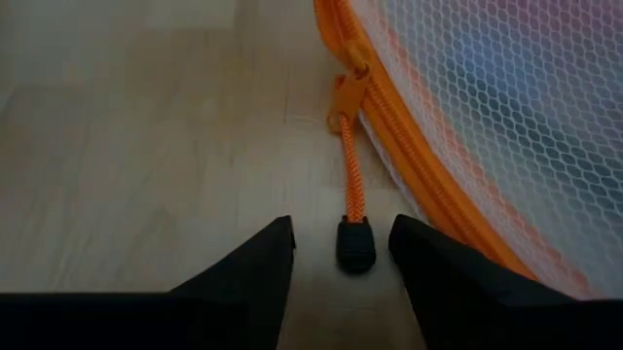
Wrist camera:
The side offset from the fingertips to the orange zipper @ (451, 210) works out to 3.3 centimeters right.
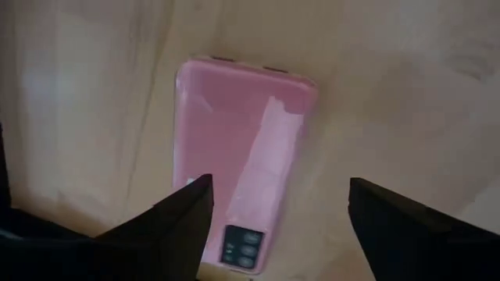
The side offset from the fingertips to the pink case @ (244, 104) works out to 1.4 centimeters left.
